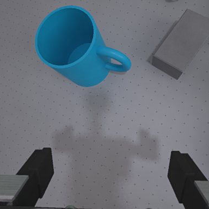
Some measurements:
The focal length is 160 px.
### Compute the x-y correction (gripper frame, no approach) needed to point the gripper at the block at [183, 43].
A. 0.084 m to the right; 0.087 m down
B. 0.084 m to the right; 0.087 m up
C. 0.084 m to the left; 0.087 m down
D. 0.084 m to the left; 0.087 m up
B

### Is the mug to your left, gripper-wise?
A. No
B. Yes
B

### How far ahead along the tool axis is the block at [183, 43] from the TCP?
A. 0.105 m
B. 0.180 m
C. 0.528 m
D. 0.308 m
A

